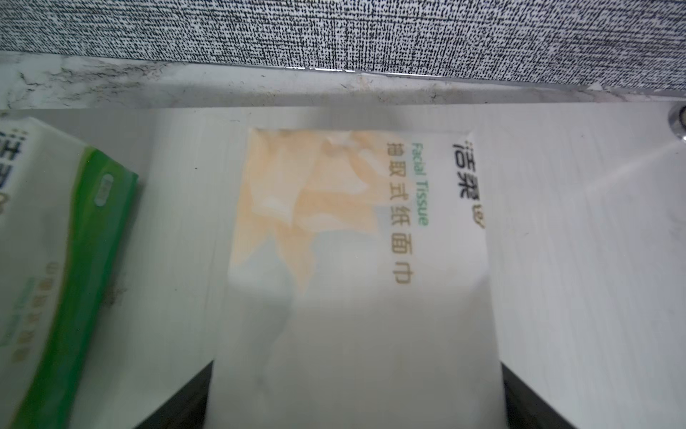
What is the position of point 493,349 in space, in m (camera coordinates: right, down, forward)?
(0.040, 0.034, 0.066)

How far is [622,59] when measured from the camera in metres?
0.246

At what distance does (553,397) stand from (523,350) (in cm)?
2.0

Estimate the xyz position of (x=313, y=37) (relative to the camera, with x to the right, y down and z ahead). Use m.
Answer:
(-0.038, -0.174, 0.247)

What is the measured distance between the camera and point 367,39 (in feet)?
0.809

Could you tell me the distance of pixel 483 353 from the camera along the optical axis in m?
0.066

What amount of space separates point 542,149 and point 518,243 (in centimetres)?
6.0

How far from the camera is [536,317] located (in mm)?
112

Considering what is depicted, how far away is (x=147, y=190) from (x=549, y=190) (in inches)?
8.93

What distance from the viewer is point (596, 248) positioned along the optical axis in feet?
0.398

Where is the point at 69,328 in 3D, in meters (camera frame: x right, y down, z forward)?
(-0.123, 0.045, 0.105)

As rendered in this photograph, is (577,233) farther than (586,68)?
No

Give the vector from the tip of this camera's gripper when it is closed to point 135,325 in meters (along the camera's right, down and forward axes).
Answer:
(-0.105, -0.001, 0.022)

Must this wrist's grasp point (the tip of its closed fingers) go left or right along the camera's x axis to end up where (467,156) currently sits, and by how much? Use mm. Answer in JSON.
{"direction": "right", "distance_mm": 40}

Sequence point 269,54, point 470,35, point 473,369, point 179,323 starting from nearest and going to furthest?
point 473,369 → point 179,323 → point 470,35 → point 269,54

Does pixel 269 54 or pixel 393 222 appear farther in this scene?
pixel 269 54

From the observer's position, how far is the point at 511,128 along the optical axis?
147 millimetres

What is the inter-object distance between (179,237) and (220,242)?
0.023 meters

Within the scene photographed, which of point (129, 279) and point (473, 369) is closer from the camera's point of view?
point (473, 369)

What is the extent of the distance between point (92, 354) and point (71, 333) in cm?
1.6

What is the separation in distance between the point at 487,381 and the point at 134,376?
5.80 inches

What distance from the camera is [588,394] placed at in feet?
0.340

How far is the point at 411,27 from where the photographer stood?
0.775 ft

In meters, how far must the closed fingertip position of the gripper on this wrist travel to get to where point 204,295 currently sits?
0.079

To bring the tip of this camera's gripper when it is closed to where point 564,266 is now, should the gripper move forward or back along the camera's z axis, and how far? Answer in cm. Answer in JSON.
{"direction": "forward", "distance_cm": 2.3}

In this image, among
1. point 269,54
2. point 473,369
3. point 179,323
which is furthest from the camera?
point 269,54

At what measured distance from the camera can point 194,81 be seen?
0.789 feet
